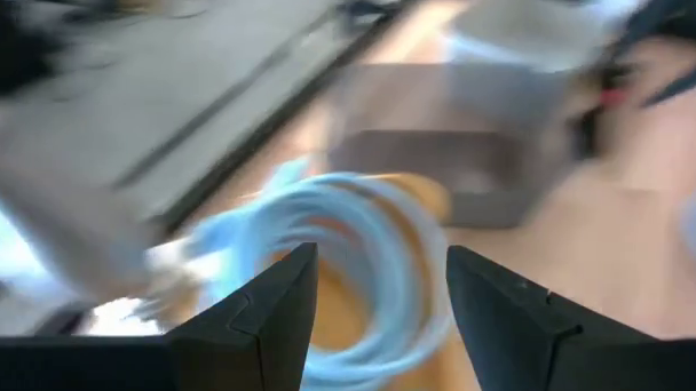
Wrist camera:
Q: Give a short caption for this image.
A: Gripper approaching a looped blue cable
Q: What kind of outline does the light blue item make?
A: Overlapping round loops
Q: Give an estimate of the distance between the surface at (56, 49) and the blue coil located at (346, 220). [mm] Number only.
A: 2969
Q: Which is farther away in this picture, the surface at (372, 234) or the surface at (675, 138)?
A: surface at (675, 138)
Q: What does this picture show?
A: A blurry view past two black gripper fingers shows a light blue coil on a surface, with a grey object and other clutter behind it.
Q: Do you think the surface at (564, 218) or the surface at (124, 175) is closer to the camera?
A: surface at (564, 218)
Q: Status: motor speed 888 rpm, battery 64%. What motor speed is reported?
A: The reported motor speed is 888 rpm.
